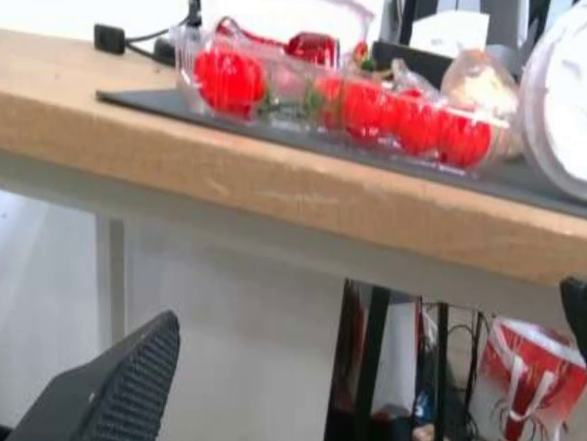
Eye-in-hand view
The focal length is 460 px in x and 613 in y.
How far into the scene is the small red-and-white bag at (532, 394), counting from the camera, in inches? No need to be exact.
Approximately 49 inches.
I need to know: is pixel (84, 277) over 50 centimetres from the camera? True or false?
True.
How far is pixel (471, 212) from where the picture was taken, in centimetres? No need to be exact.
Approximately 19 centimetres.
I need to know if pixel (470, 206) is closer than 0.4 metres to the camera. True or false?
True.
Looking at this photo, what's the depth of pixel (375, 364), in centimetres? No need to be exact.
Approximately 103 centimetres.
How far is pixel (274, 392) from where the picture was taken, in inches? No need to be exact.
Approximately 37 inches.
